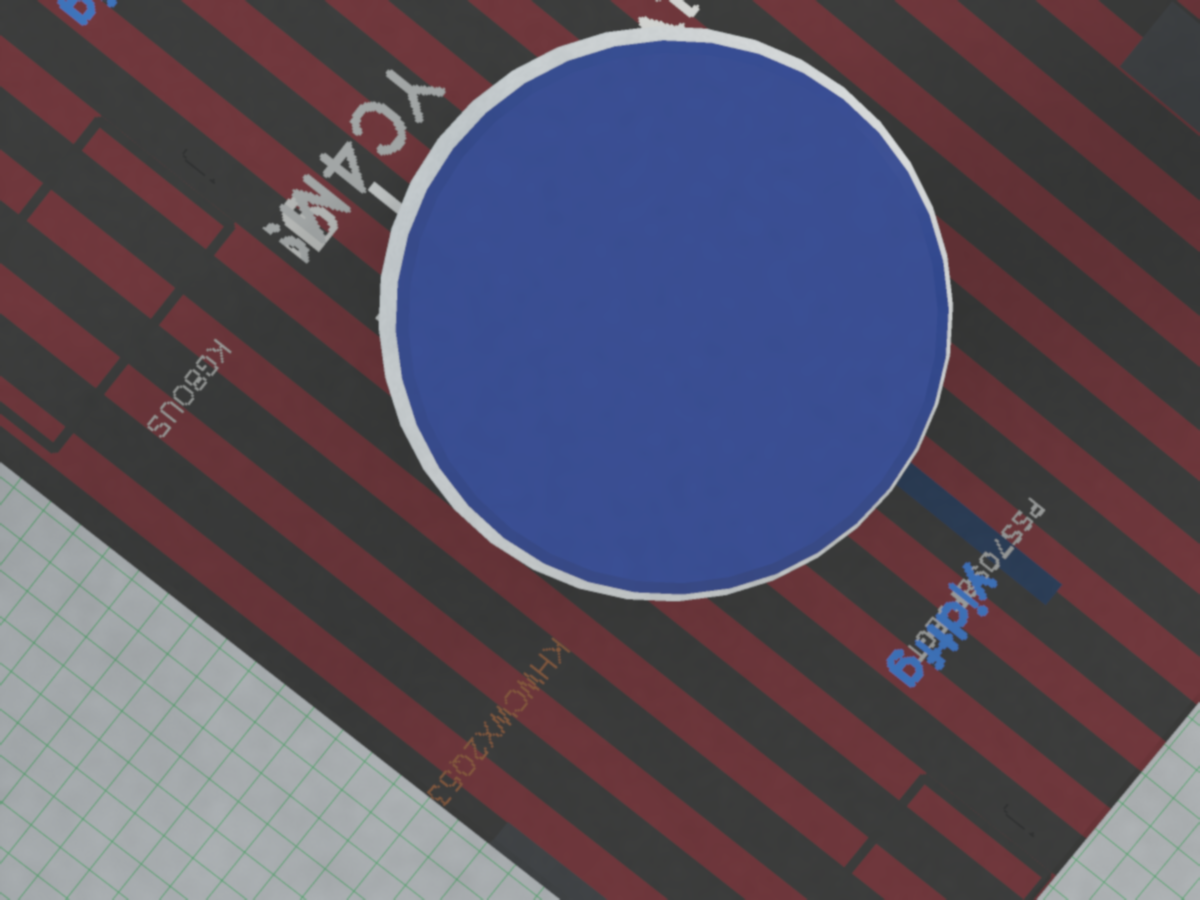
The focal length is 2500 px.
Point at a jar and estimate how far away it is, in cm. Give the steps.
Pixel: (665, 313)
Edge pixels: (630, 30), (701, 597)
Size in pixels = sqrt((701 - 630)^2 + (597 - 30)^2) = 571 px
True size ≈ 8.7 cm
Depth = focal length * true size / size in pixels = 2500 * 8.7 / 571 = 38.1 cm
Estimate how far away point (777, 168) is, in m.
0.363
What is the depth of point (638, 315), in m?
0.365
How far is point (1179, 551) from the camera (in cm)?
50.9
